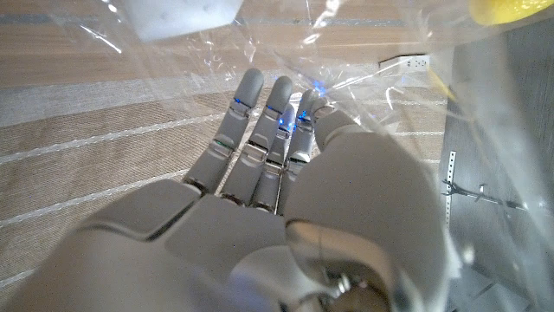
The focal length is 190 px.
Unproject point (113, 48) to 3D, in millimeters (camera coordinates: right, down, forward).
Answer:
(-220, -140, 253)

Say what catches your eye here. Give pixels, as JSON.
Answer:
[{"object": "white package", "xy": [177, 16]}]

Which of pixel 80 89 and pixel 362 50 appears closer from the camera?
pixel 80 89

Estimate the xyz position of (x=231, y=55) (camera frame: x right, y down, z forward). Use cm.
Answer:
(-8.9, -18.1, 34.9)

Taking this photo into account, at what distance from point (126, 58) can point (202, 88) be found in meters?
0.176

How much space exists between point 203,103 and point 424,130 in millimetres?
830

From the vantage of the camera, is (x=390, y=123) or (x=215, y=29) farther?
(x=390, y=123)

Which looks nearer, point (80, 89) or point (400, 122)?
point (80, 89)

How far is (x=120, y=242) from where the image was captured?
0.174 ft

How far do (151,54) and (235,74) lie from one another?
0.698 feet

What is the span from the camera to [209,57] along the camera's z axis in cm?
34.8

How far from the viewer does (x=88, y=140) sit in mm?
403

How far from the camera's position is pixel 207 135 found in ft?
1.582

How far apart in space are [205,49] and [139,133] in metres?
0.255

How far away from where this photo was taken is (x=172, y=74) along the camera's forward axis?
0.409 meters

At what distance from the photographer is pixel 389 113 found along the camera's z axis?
0.692m

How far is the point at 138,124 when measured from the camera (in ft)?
1.404

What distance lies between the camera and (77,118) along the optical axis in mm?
391
